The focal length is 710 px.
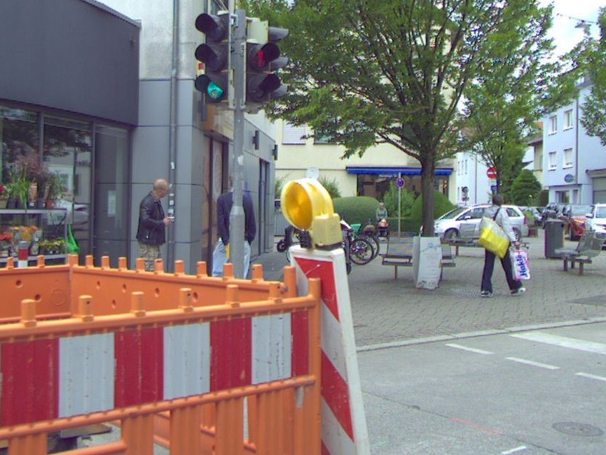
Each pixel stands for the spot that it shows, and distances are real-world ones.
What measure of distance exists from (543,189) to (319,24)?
5507cm

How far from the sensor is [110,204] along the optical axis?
12148 mm

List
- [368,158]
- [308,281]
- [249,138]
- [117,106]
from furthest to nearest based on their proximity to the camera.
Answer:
[368,158] → [249,138] → [117,106] → [308,281]

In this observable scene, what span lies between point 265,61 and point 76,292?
150 inches

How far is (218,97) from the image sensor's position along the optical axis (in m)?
7.15

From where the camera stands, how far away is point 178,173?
12.1 metres

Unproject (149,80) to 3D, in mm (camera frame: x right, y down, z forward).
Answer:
(-2674, -2458, 12060)

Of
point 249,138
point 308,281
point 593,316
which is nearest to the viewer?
point 308,281

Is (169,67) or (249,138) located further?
(249,138)

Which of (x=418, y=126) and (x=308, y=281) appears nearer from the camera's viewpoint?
(x=308, y=281)

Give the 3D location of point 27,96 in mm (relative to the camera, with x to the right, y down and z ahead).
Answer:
(-3783, -1725, 9236)

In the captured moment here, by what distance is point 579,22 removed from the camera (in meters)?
16.3

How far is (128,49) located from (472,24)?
5.42 meters

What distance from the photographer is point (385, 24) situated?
37.1ft

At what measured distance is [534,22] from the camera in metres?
13.8

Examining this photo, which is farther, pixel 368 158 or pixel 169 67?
pixel 368 158

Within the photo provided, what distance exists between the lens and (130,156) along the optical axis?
12.0 m

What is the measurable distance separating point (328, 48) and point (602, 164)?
135 feet

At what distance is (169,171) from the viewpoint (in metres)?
12.0

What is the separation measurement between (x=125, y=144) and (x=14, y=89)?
324cm

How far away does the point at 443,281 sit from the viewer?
12.8 m

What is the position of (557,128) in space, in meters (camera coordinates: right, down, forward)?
(19.24, -7.50, 58.95)

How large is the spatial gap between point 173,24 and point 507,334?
7297 millimetres
